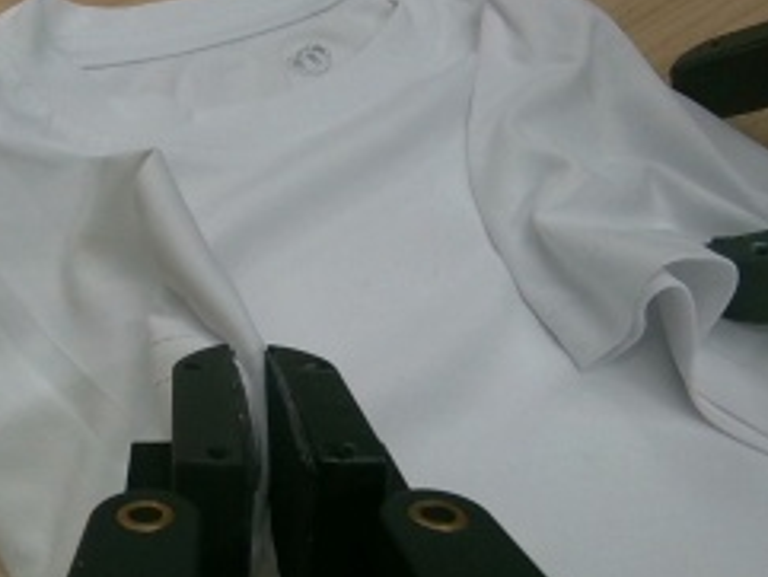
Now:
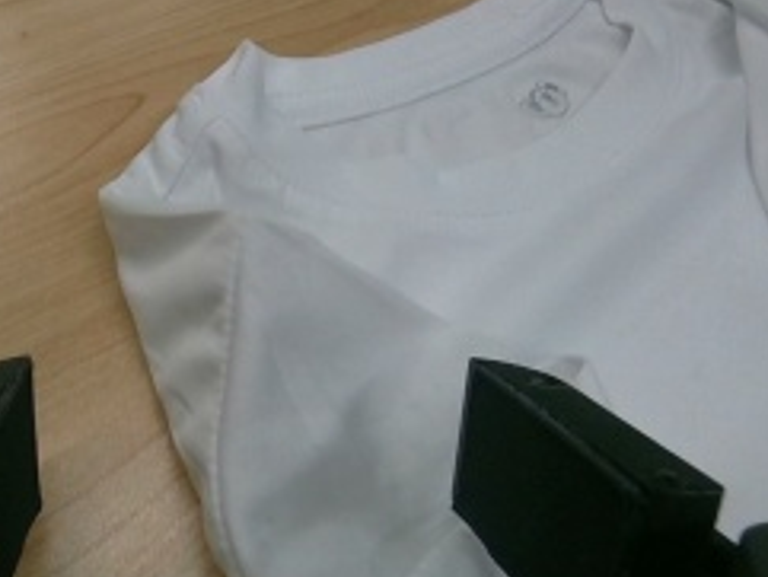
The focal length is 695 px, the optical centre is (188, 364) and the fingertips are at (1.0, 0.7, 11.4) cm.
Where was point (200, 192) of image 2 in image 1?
out of view
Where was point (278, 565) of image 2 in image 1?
out of view
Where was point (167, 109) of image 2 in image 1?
out of view
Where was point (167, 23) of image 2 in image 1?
out of view
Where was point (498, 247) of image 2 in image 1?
[229, 174]
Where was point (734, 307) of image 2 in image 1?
[414, 236]
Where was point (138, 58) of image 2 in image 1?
out of view
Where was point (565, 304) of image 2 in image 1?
[271, 222]
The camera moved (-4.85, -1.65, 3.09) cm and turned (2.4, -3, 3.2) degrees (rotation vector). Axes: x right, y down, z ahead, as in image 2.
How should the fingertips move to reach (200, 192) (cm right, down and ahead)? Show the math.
Same point in image 1: out of view, so can't triangulate
Depth ≈ 14.6 cm
Right of the camera = (x − centre x) × depth / focal length = (200 − 188) × 14.6 / 695 = 0.3 cm
Down from the camera = (y − centre y) × depth / focal length = (192 − 364) × 14.6 / 695 = -3.6 cm
From the fingertips = (right, down, depth) − fingertips = (0.3, -3.6, 14.6) − (1.0, 0.7, 11.4) = (-0.7, -4.3, 3.2) cm
Between the fingers? no
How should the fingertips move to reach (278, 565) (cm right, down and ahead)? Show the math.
Same point in image 1: out of view, so can't triangulate
Depth ≈ 10.2 cm
Right of the camera = (x − centre x) × depth / focal length = (278 − 188) × 10.2 / 695 = 1.3 cm
Down from the camera = (y − centre y) × depth / focal length = (565 − 364) × 10.2 / 695 = 2.9 cm
From the fingertips = (right, down, depth) − fingertips = (1.3, 2.9, 10.2) − (1.0, 0.7, 11.4) = (0.3, 2.2, -1.2) cm
Between the fingers? maybe
